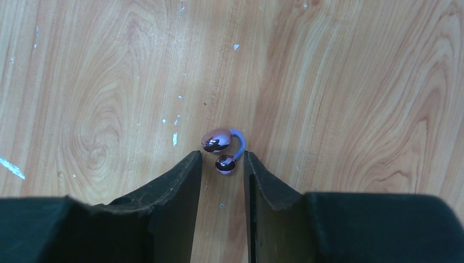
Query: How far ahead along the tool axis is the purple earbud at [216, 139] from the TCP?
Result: 0.6 centimetres
